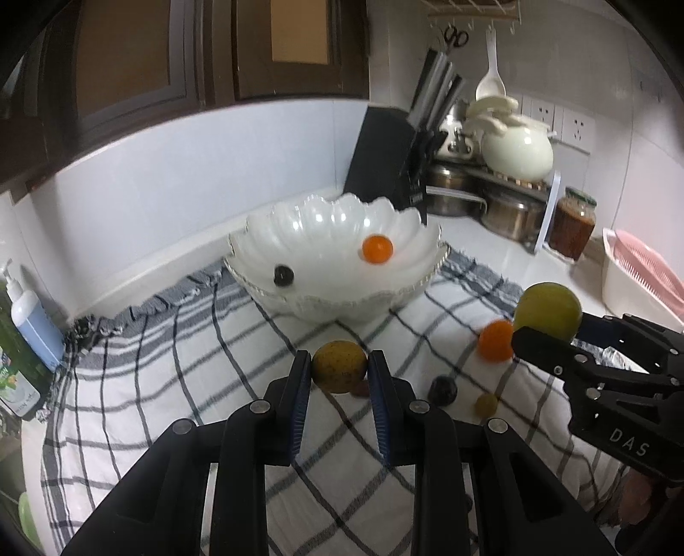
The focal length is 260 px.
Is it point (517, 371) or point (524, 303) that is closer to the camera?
point (524, 303)

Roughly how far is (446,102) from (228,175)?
37.2 cm

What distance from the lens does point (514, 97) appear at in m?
0.394

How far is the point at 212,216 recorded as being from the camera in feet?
1.261

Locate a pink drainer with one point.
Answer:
[637, 274]

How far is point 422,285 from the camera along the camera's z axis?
248 mm

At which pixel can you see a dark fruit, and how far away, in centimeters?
(443, 390), 20.3 centimeters

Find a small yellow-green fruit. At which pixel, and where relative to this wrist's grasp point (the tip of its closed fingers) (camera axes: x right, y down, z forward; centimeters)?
[486, 404], offset (13.0, 6.5, 6.0)

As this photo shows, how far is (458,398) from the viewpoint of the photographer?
0.214 metres

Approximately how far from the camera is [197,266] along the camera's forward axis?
38.2cm

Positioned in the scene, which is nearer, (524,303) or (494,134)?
(524,303)

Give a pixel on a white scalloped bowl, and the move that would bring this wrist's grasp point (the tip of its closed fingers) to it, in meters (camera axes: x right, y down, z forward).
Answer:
(325,223), offset (-0.023, -0.149, 0.303)

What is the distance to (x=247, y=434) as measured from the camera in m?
0.061

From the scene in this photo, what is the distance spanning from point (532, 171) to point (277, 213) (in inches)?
18.44

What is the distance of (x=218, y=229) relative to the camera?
397 millimetres

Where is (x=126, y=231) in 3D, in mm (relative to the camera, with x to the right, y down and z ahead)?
(-312, -88, 285)

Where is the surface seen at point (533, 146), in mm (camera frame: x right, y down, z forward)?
(346, -257, 319)

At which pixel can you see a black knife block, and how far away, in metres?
(389,154), 0.380 metres

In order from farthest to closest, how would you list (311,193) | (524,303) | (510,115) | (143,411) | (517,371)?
(311,193)
(510,115)
(517,371)
(143,411)
(524,303)

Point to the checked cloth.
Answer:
[193, 364]

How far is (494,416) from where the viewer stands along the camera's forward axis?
0.634 feet

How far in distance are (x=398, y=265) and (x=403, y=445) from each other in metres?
0.321

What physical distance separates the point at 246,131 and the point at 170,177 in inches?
5.51
